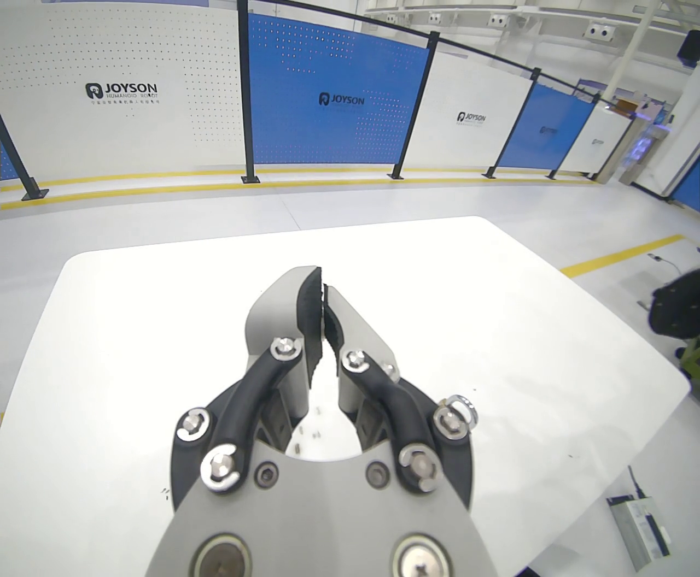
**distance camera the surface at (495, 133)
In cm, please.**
277.3

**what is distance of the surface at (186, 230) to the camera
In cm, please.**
153.4

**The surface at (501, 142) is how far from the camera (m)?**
2.897

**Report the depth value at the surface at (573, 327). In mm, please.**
470

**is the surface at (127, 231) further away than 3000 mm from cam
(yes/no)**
no

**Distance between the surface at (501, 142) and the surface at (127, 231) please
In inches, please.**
146.4

